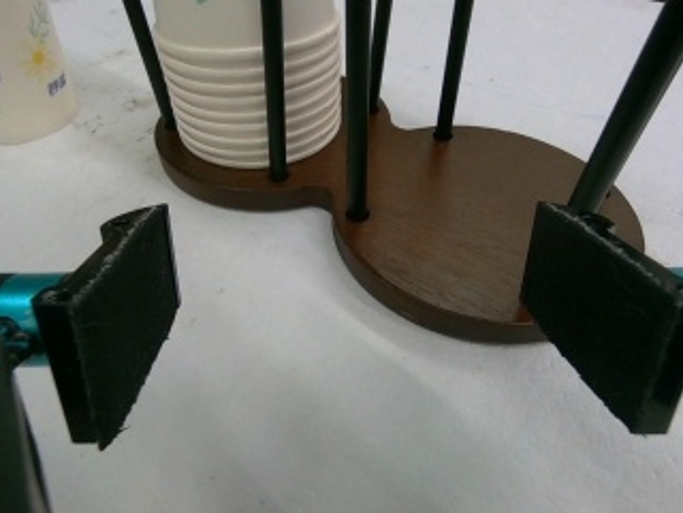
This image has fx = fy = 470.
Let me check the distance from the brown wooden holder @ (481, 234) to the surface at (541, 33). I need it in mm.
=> roughly 223 millimeters
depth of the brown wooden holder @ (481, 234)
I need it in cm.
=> roughly 16.0 centimeters
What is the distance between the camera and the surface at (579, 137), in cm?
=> roughly 22.5 centimeters
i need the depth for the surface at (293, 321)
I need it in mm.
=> roughly 147 millimeters
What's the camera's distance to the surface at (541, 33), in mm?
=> roughly 313 millimeters
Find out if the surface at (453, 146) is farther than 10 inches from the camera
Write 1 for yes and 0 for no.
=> 0
